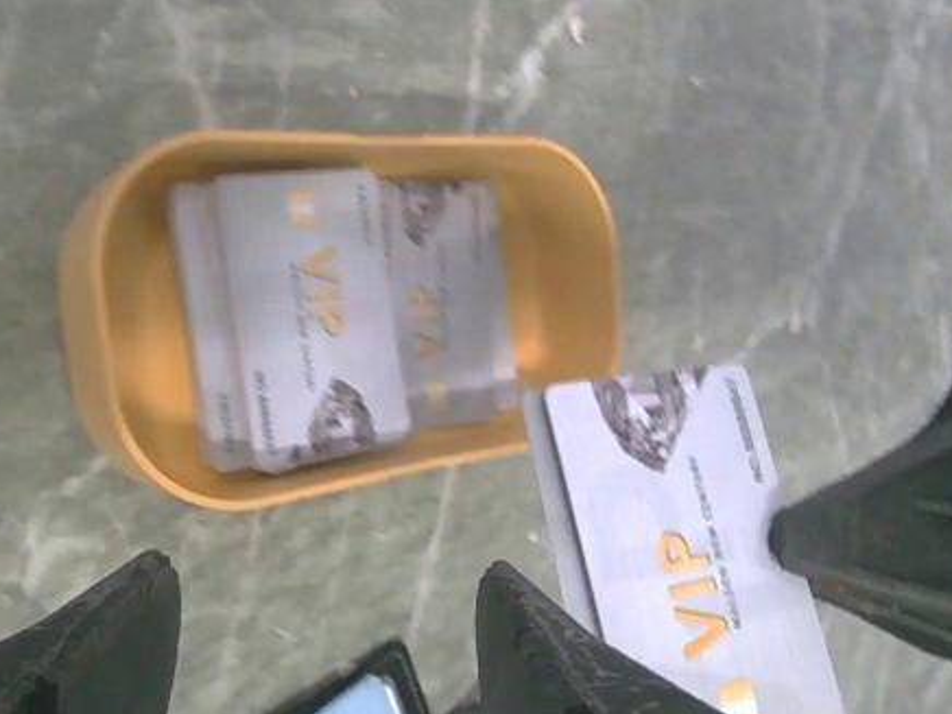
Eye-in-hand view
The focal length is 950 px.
> If the white VIP credit card at x=300, y=217 were knocked straight sideways toward the farther of the photo's left and right edges, which edge would it head for, left or right?
right
> To slide the orange tray at x=99, y=256 toward the centre of the photo, which side of it should you push on, right or left?
left
> If this picture were projected onto a screen, which side would the white VIP credit card at x=300, y=217 be on for the audience in front: left or right?
left
> Between the orange tray at x=99, y=256 and the image centre, which has the smaller pixel x-coordinate, the object or the centre?
the object
